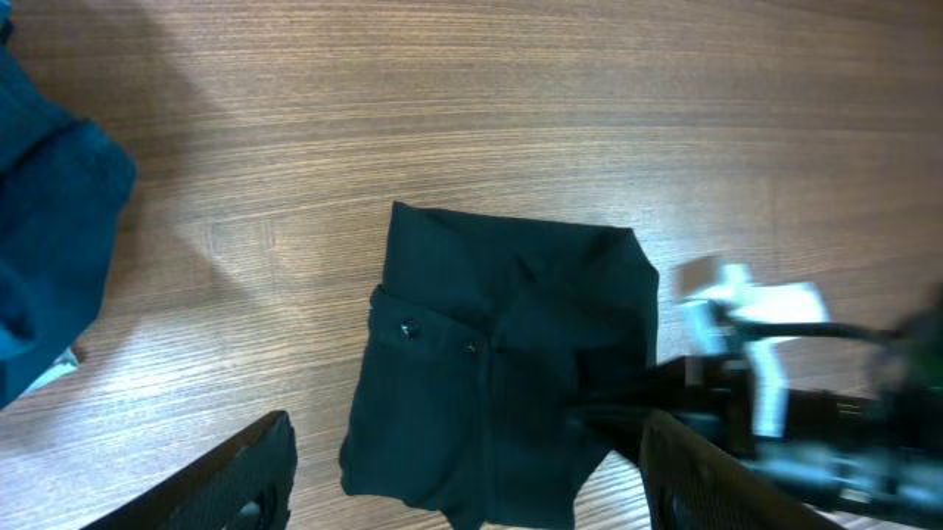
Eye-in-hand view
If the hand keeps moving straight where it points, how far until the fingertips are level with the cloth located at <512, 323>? 21.3 cm
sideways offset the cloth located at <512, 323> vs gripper 2.8 cm right
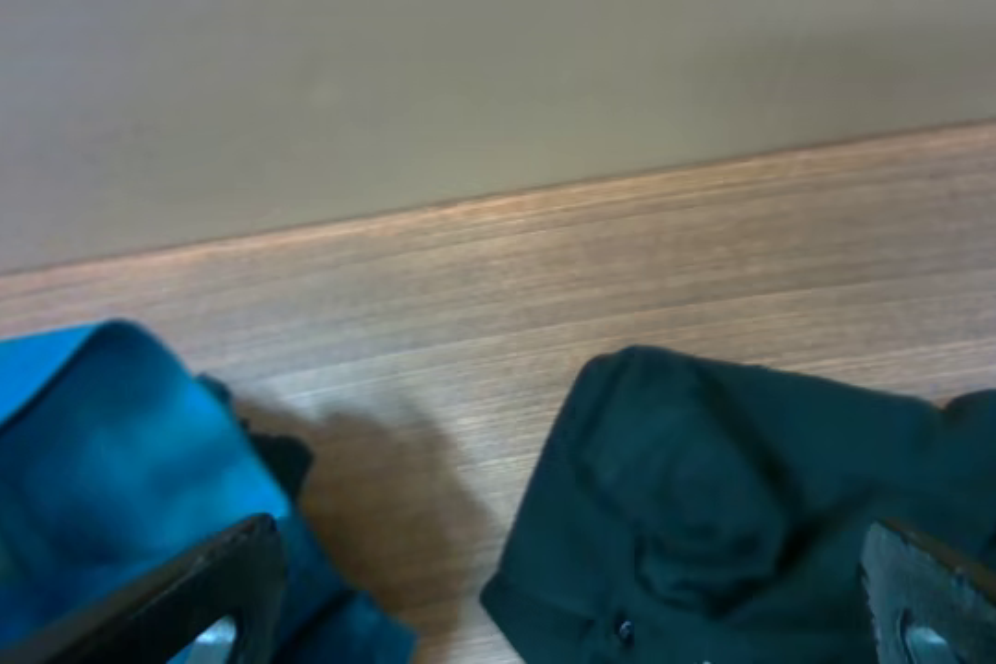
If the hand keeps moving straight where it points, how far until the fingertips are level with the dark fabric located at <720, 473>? 14.7 cm
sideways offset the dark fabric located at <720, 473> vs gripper 6.6 cm right
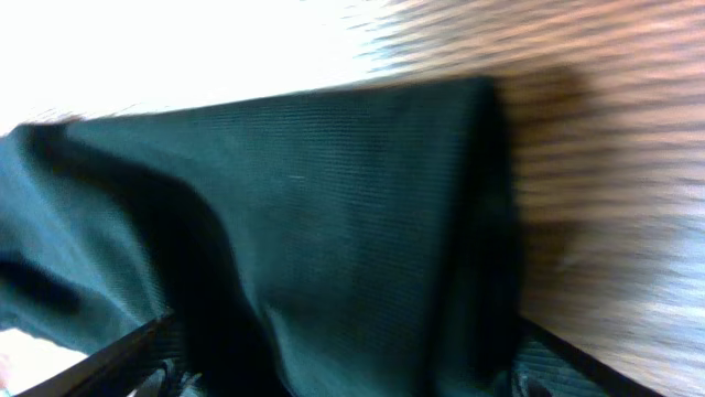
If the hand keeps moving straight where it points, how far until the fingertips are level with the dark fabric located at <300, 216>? 1.6 cm
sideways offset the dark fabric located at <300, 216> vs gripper 1.3 cm left
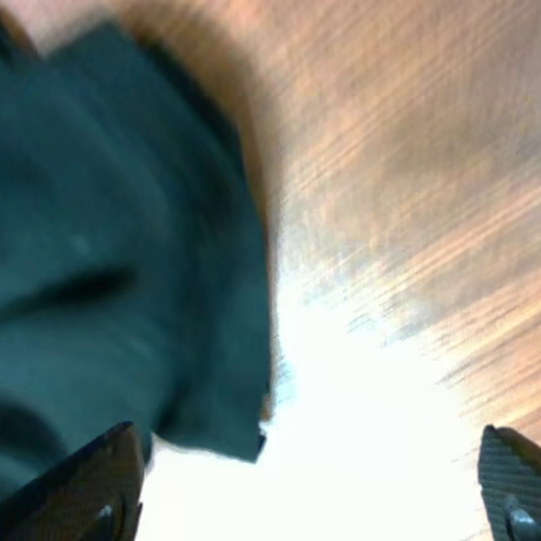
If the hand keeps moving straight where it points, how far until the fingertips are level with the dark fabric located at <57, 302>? 8.6 cm
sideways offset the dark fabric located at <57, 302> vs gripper 9.8 cm left
